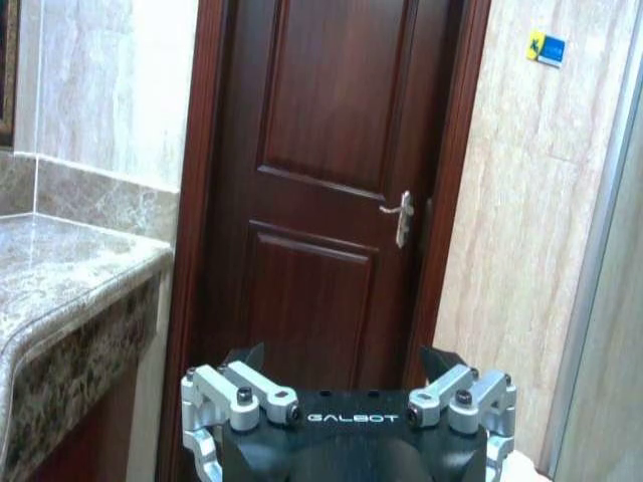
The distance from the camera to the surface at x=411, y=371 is 1.027 m.
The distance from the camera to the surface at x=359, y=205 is 1.073 m.
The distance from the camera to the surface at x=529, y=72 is 1.008 m.
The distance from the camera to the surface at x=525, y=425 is 1.105 m.
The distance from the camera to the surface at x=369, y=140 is 1.059 m.
